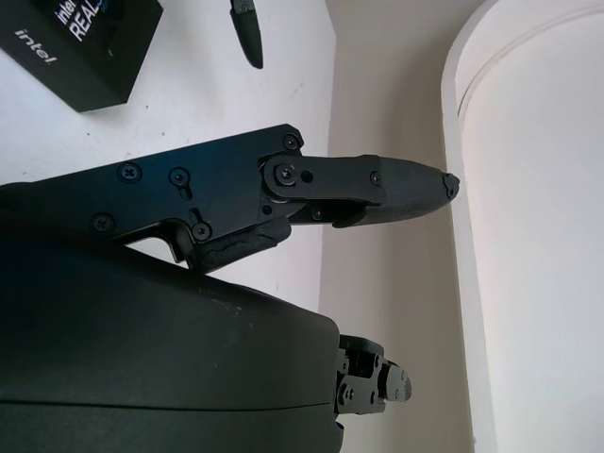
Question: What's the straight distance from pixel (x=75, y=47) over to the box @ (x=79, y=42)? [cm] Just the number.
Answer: 0.4

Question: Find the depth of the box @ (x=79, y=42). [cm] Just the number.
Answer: 20.2

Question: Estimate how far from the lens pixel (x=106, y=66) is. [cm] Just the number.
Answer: 21.7

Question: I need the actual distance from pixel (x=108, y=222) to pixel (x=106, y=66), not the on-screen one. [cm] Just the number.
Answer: 19.3

